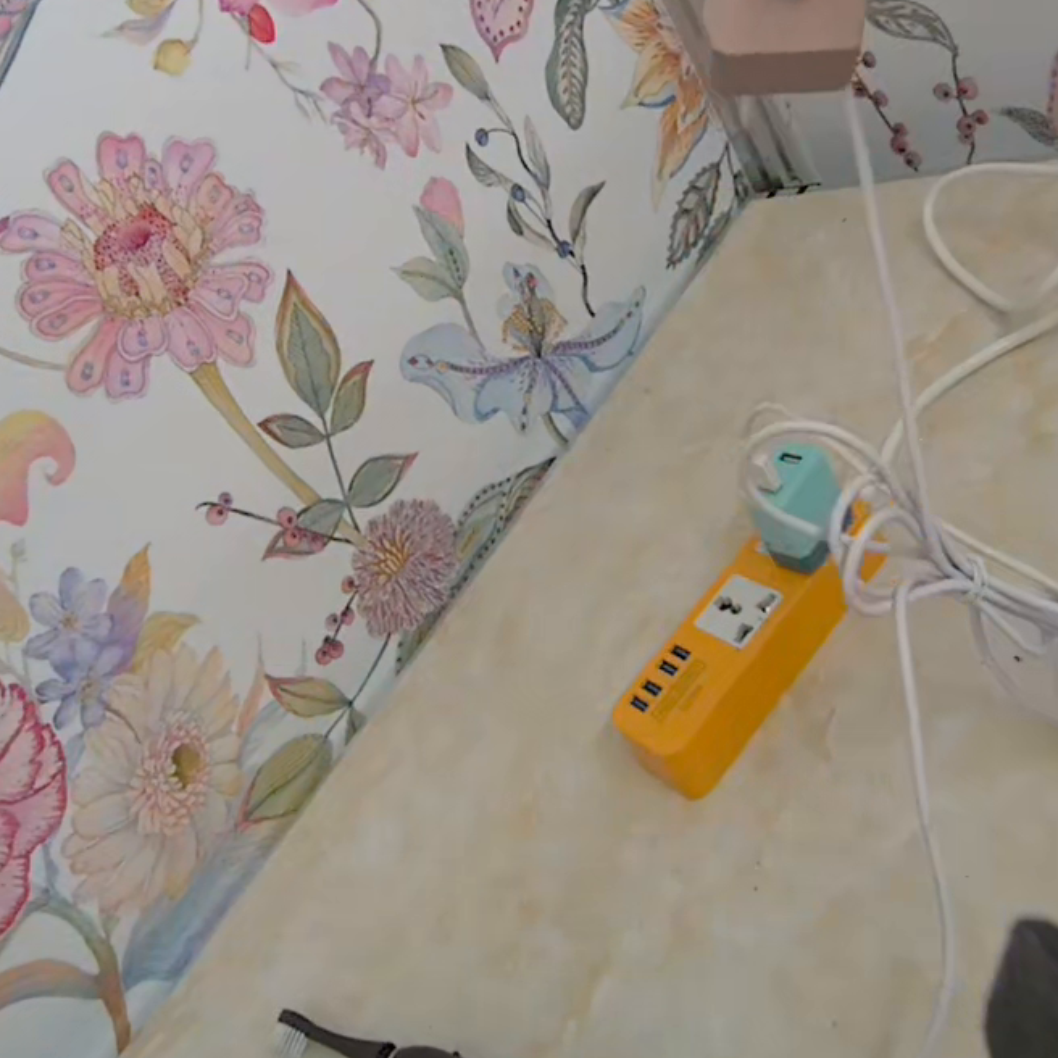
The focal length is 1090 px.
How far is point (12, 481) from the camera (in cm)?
57.2
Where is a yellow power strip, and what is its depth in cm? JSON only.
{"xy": [697, 703], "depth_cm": 50.0}
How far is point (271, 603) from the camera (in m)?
0.666
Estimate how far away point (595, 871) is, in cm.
50.0
